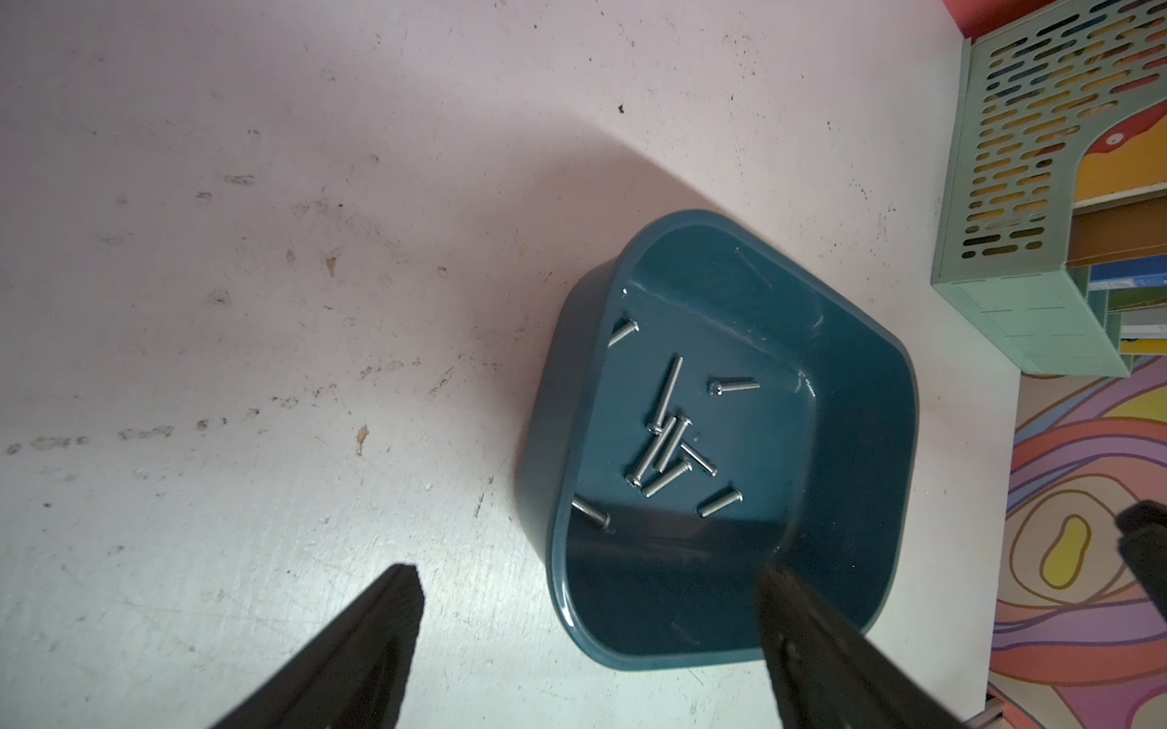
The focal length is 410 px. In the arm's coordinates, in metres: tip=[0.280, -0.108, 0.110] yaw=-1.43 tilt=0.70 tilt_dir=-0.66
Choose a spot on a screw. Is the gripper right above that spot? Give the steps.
Screw: at (682, 466)
Going straight down, the gripper lands at: (468, 480)
Offset right in the picture ≈ 0.121 m
Offset up in the picture ≈ -0.008 m, after correcting for the viewing angle (in raw pixels, the point is above the landing spot)
Picture right, in the arm's axes = (cos(yaw), sin(yaw)) = (cos(-1.43), sin(-1.43)) = (0.140, -0.990)
Picture up, in the arm's axes = (-sin(yaw), cos(yaw)) = (0.990, 0.140)
Move = offset right · picture right + offset up · picture up = 0.121 · (0.140, -0.990) + (-0.008) · (0.990, 0.140) = (0.009, -0.121) m
Target = tip + move = (0.280, -0.108) + (0.009, -0.121) = (0.289, -0.229) m
Length of the move = √(0.009² + (-0.121)²) = 0.121 m
Lined up (within 0.02 m)? 0.121 ≥ 0.02, so no
